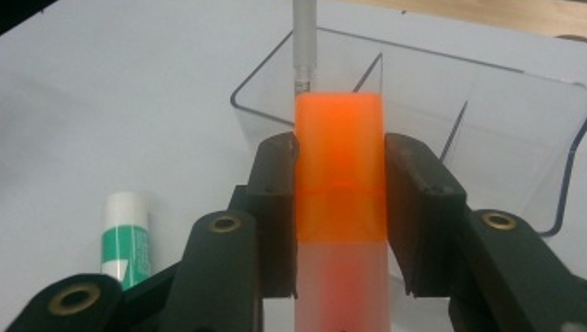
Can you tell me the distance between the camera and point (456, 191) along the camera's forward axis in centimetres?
7.2

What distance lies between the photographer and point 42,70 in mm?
382

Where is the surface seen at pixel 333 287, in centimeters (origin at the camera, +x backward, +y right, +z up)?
(-8.9, 1.0, -2.9)

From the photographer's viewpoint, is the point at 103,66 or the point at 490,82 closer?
the point at 490,82

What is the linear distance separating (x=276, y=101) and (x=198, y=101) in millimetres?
158

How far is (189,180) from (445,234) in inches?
8.51

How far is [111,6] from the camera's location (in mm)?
447

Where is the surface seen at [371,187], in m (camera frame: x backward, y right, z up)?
(-0.092, 0.019, -0.005)

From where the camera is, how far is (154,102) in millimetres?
325

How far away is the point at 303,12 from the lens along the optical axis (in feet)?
0.553

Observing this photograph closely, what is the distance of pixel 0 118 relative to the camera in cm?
34.1

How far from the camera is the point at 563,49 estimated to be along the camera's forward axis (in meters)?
0.294

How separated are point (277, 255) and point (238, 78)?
272 mm

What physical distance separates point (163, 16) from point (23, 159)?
20.6 centimetres

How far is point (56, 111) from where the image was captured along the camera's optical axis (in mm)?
336

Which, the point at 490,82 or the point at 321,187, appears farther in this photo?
the point at 490,82

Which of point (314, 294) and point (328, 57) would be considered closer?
point (314, 294)

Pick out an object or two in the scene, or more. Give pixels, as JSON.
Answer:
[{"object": "clear organizer", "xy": [503, 106]}]
